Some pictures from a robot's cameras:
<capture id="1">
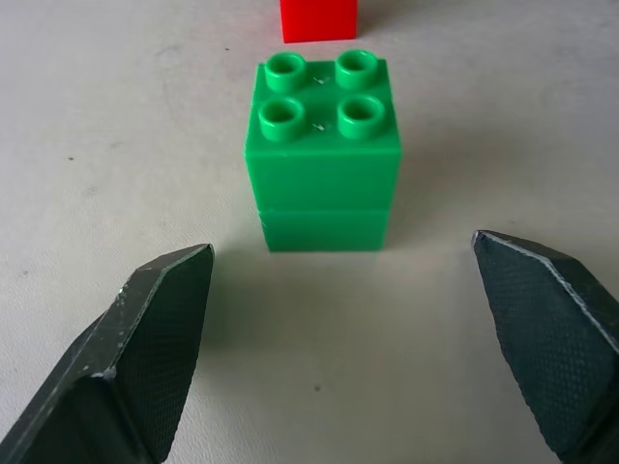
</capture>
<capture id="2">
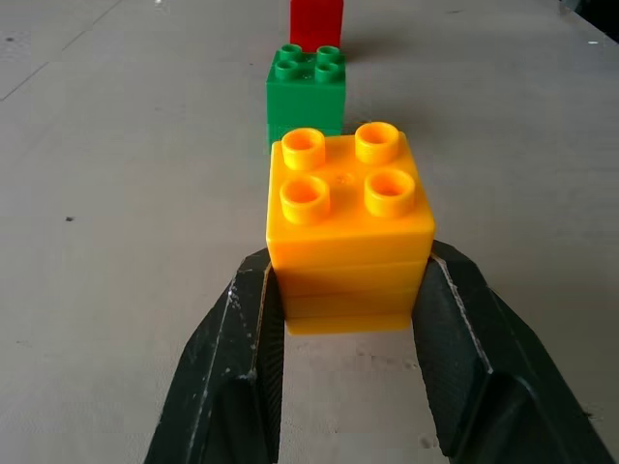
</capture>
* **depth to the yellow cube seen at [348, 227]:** 2.9 in
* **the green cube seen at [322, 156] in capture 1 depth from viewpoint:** 2.9 in
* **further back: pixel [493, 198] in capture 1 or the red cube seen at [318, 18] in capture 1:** the red cube seen at [318, 18] in capture 1
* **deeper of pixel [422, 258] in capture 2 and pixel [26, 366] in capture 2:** pixel [26, 366] in capture 2
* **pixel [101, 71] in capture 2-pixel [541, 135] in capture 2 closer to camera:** pixel [541, 135] in capture 2
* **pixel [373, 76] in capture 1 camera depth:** 3.3 in
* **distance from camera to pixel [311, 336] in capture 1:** 3.6 in
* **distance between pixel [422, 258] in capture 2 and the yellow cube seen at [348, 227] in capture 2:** 0.7 in
